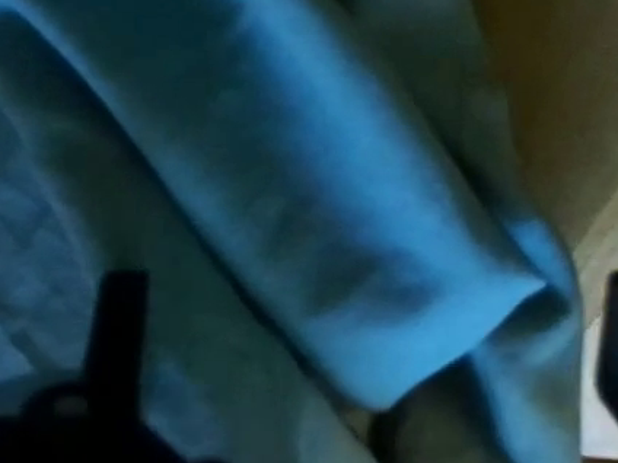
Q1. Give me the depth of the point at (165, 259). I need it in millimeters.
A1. Close to 164 mm.

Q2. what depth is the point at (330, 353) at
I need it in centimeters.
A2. Close to 17.8 cm.

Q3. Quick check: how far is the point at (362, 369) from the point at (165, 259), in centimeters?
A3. About 4.0 cm.

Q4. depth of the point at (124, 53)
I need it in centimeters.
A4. The depth is 14.7 cm.

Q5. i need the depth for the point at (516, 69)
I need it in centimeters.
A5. The camera is 20.3 cm from the point at (516, 69).

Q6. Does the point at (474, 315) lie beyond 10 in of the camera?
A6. No

